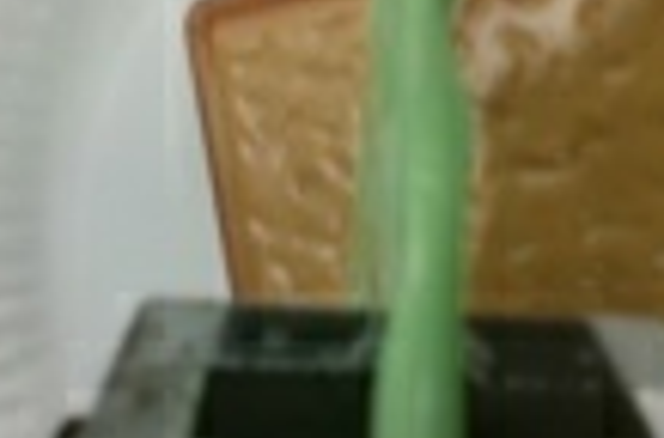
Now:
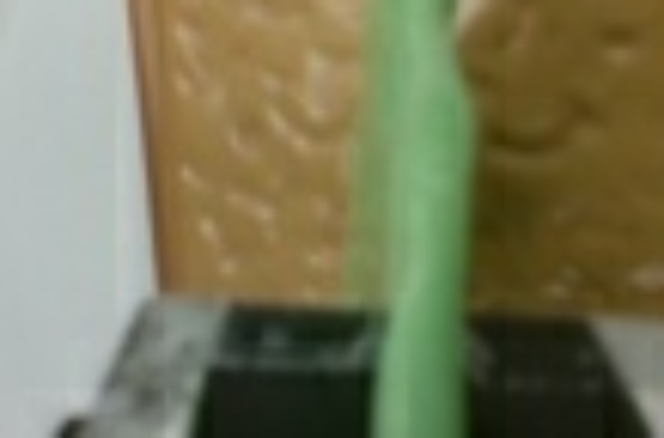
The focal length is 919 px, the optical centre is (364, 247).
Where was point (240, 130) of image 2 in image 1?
[298, 183]
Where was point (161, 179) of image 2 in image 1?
[234, 235]
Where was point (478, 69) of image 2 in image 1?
[496, 105]
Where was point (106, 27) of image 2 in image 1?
[177, 116]
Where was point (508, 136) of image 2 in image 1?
[528, 158]
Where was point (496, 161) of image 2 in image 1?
[520, 181]
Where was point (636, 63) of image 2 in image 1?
[630, 83]
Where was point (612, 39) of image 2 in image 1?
[607, 66]
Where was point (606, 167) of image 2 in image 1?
[615, 174]
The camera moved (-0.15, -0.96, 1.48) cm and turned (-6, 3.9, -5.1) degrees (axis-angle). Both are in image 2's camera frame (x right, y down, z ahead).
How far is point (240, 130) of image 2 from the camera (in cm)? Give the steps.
Same point in image 1: (298, 183)
Lens distortion: small
With the camera's turn undone = (298, 183) rotated by (6, -3.9, 5.1) degrees = (244, 76)
Disparity in y = 76 - 130 = -54 px
Pixels from centre = 76 - 247 = -171 px
Depth = (focal length × move down - pixels from centre × move ahead) / disparity = (919 × (-0.96) - (-171) × 1.48) / (-54) = (-882.24 - (-253.08)) / (-54) = -629.16 / (-54) = 11.7 cm
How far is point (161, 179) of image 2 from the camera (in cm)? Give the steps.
Same point in image 1: (234, 235)
Lens distortion: small
With the camera's turn undone = (234, 235) rotated by (6, -3.9, 5.1) degrees = (174, 123)
Disparity in y = 123 - 179 = -56 px
Pixels from centre = 123 - 247 = -124 px
Depth = (focal length × move down - pixels from centre × move ahead) / disparity = (919 × (-0.96) - (-124) × 1.48) / (-56) = (-882.24 - (-183.52)) / (-56) = -698.72 / (-56) = 12.5 cm
